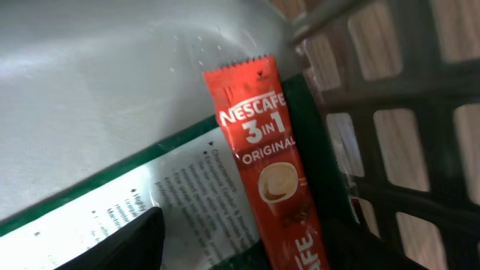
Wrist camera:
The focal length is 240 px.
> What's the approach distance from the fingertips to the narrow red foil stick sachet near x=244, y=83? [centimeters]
About 2.6 cm.
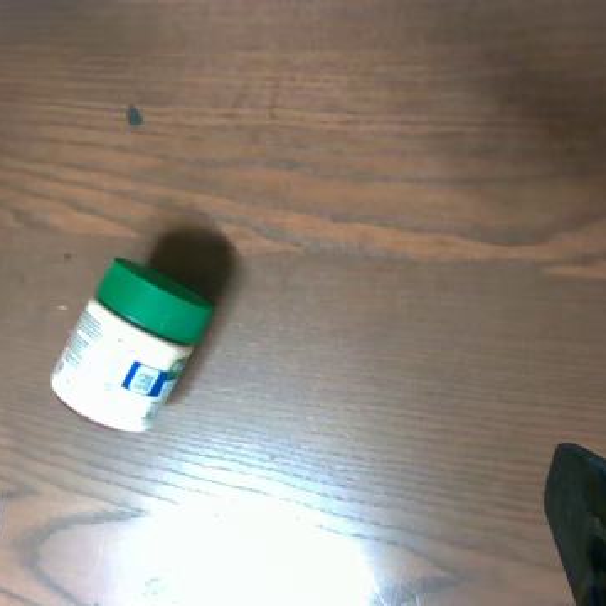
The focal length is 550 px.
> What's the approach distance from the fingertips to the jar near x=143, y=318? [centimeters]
About 19.1 cm.
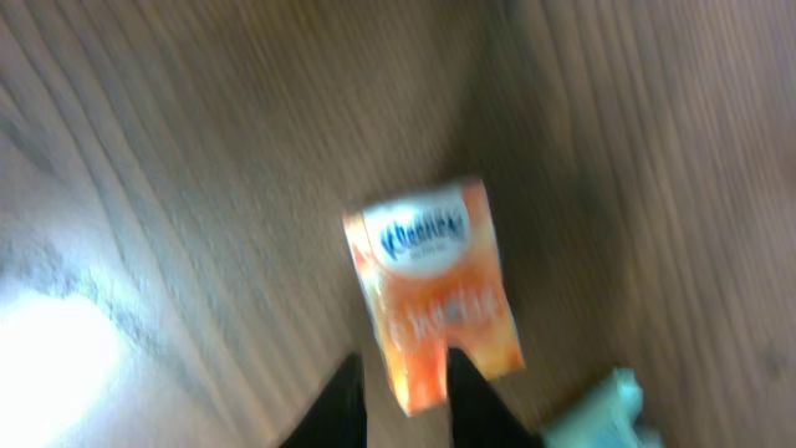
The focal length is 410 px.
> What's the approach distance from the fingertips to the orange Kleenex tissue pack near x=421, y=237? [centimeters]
About 5.1 cm.
